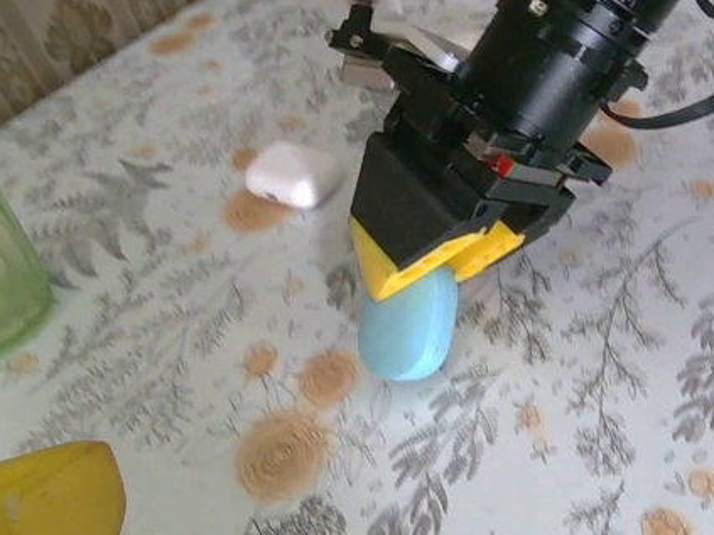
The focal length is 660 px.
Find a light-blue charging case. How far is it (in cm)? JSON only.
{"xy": [405, 329], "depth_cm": 28.4}
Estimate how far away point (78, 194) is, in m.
0.447
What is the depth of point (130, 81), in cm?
55.4
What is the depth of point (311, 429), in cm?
29.8
